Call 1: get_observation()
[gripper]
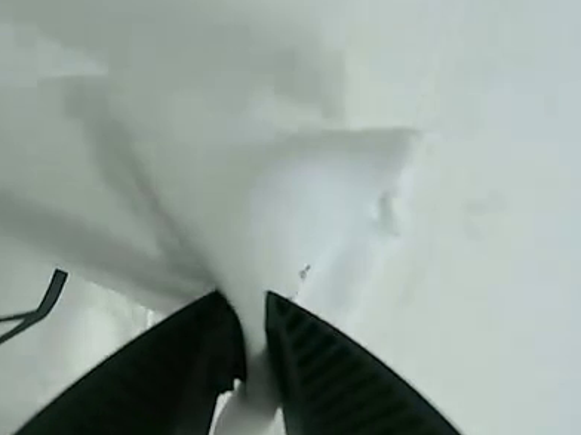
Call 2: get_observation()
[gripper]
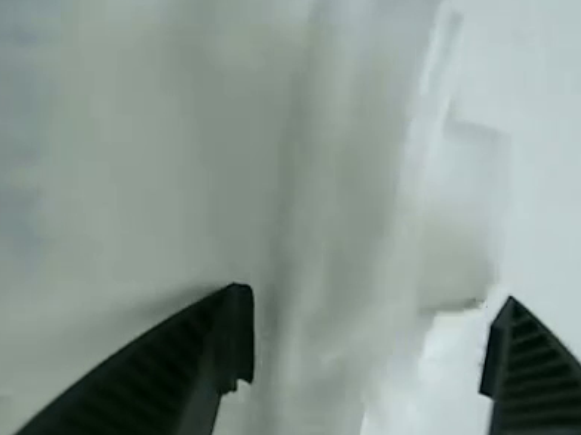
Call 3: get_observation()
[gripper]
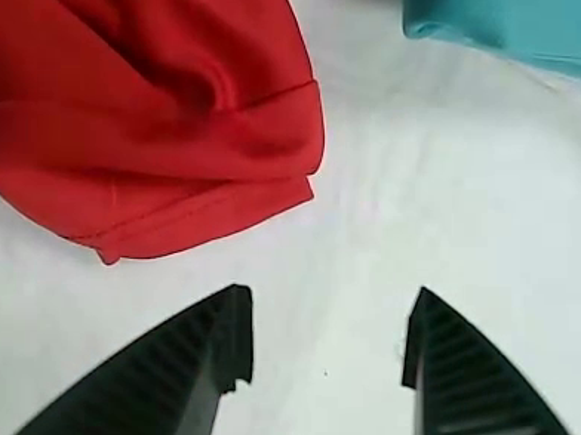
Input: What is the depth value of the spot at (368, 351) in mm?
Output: 234
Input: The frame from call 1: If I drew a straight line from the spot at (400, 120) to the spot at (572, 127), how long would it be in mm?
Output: 63
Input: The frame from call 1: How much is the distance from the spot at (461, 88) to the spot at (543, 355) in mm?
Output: 106
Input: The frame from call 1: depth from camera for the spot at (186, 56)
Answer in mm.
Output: 221
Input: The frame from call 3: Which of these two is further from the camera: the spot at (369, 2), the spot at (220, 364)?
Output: spot at (369, 2)
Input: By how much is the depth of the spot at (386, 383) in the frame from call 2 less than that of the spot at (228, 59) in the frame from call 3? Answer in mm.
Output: 45
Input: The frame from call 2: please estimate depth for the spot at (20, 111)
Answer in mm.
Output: 145
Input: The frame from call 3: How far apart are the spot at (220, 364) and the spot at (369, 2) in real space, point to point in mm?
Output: 142
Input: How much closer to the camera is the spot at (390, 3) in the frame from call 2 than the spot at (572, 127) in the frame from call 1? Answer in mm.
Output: 101
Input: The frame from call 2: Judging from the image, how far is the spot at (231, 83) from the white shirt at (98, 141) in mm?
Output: 33
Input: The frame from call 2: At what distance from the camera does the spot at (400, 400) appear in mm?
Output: 162
